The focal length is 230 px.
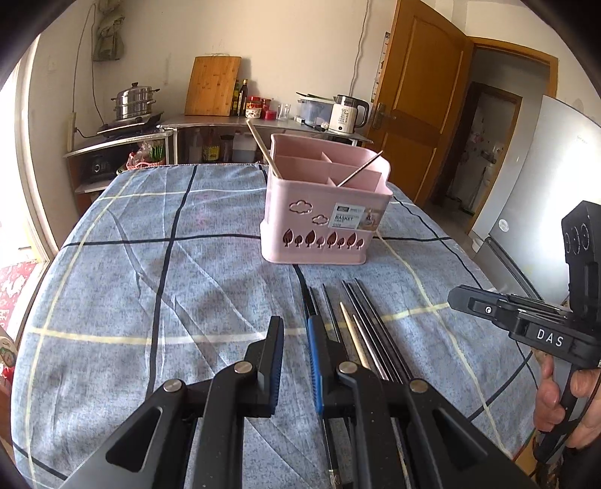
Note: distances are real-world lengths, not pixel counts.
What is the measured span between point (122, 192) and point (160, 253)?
26.2 cm

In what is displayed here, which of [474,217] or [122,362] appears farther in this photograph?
[474,217]

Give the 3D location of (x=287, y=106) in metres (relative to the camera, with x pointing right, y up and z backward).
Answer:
(-0.072, 1.053, -1.295)

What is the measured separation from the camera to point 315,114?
1.246m

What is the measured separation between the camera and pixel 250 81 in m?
1.164

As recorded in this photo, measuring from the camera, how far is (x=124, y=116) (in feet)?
2.659

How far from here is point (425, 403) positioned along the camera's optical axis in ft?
0.186

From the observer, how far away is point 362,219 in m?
0.274

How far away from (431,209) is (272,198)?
304.4cm

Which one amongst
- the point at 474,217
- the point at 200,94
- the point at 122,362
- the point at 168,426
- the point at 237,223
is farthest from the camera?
the point at 474,217

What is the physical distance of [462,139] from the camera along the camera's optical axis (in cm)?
227.6

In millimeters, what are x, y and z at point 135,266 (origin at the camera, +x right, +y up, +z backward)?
(-202, -3, -237)

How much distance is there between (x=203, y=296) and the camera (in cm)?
22.5

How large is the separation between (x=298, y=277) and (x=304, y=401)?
5.79 inches

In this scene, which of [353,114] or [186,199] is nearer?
[186,199]

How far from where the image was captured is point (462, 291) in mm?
151

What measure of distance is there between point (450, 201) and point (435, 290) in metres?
3.490

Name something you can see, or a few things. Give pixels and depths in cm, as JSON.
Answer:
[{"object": "blue checked cloth", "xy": [169, 271], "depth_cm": 24.5}, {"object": "pink basket", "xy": [325, 210], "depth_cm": 25.7}]
